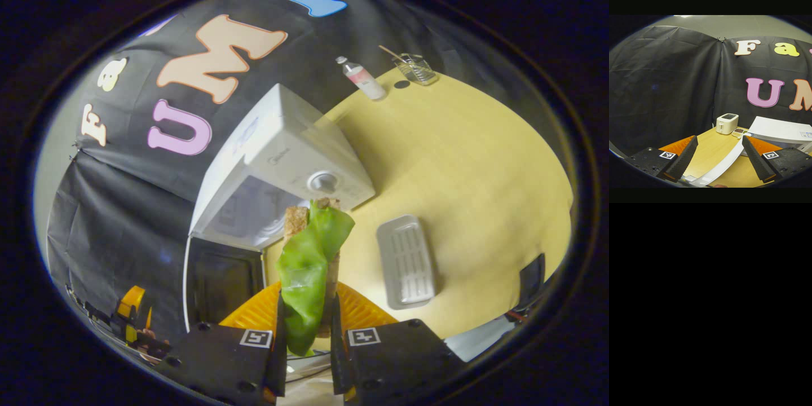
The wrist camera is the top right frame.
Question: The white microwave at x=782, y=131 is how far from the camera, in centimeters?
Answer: 29.6 centimeters.

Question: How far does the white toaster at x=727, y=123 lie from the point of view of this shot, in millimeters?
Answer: 623 millimeters.

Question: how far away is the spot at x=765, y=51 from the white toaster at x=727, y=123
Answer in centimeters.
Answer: 79.1 centimeters.

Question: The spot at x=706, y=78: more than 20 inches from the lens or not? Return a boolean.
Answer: True

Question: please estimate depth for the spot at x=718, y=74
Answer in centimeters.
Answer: 87.8 centimeters.

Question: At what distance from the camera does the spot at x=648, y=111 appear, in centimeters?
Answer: 50.9 centimeters.

